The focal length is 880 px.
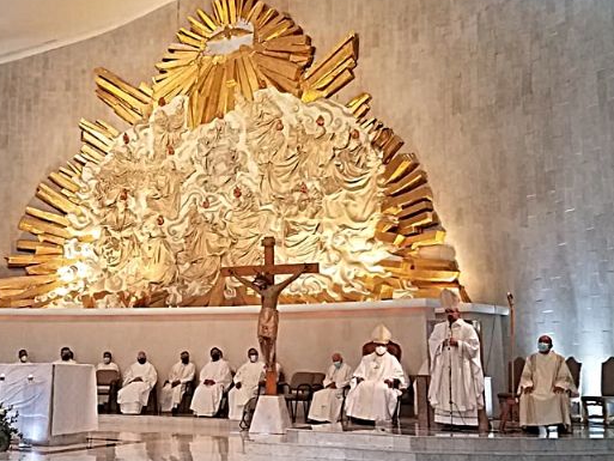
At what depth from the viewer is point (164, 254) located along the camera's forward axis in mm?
13429

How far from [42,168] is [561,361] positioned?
895 centimetres

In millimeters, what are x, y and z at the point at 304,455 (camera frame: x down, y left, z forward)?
(2020, 27, 7984)

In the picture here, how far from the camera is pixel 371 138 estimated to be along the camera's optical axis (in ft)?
41.8

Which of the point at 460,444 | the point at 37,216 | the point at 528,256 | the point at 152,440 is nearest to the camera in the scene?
the point at 460,444

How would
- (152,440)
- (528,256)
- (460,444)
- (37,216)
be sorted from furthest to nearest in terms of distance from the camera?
(37,216), (528,256), (152,440), (460,444)

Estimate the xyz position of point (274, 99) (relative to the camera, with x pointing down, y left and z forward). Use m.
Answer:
(-1.97, 0.49, 13.38)

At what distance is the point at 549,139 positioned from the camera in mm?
11455

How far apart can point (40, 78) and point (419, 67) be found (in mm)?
6411

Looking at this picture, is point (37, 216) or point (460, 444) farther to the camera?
point (37, 216)

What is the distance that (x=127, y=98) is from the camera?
14.4 meters

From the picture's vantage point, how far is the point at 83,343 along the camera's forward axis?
13.4 m

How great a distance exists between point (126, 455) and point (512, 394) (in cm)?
429

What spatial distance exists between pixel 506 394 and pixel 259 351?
13.4ft

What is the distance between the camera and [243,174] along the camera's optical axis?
523 inches

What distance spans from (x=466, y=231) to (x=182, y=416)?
4.57 m

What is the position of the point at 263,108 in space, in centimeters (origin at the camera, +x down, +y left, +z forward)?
(-185, 66, 1338)

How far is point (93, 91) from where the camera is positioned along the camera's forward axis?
48.1 ft

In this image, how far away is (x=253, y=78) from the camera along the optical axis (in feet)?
45.0

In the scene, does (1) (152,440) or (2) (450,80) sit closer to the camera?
(1) (152,440)

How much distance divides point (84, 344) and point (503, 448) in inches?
300

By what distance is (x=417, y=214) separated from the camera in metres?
12.3

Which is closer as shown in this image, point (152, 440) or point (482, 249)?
point (152, 440)
